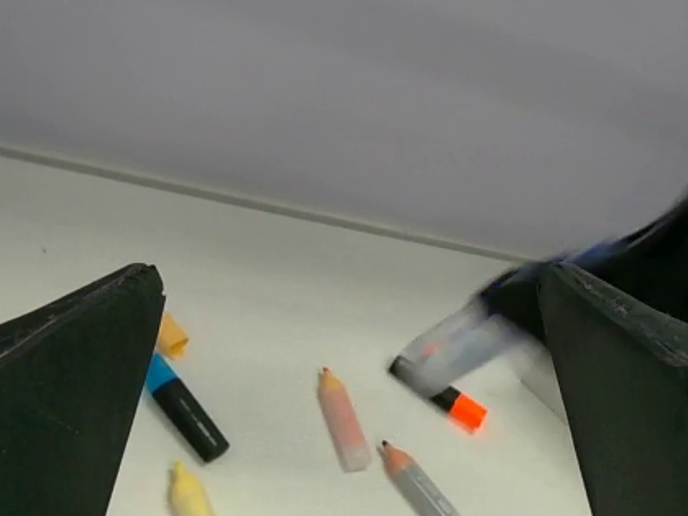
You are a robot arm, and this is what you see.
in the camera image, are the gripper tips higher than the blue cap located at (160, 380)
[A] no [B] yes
B
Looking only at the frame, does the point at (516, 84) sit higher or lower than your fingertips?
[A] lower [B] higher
B
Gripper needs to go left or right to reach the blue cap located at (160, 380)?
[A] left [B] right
A
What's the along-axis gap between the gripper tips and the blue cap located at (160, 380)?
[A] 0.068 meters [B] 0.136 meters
B
